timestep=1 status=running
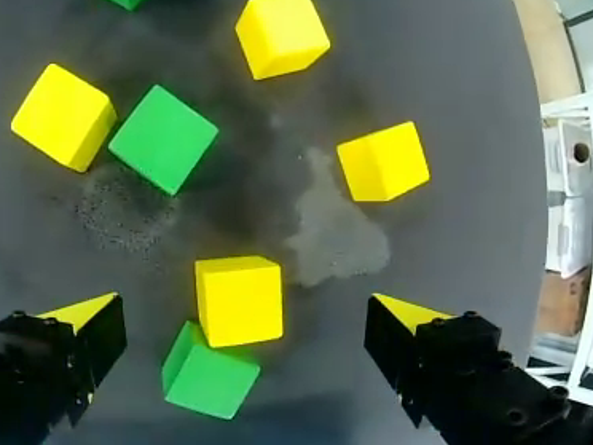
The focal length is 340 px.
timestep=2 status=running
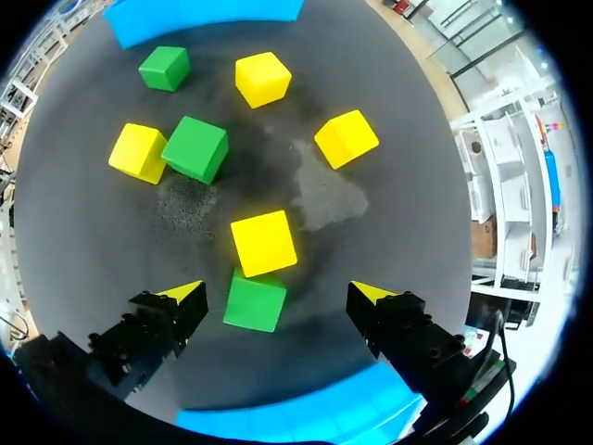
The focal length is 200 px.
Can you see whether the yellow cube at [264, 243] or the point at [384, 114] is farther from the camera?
the point at [384, 114]
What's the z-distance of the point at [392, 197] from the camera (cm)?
14.7 cm
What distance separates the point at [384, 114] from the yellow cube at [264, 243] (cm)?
16.3 cm
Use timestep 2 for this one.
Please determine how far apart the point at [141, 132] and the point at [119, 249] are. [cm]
8.5 cm
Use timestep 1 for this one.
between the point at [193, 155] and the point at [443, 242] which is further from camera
the point at [443, 242]
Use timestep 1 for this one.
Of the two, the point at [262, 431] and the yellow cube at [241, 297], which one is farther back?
the point at [262, 431]
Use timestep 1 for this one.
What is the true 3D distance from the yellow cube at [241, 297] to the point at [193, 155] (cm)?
5.3 cm
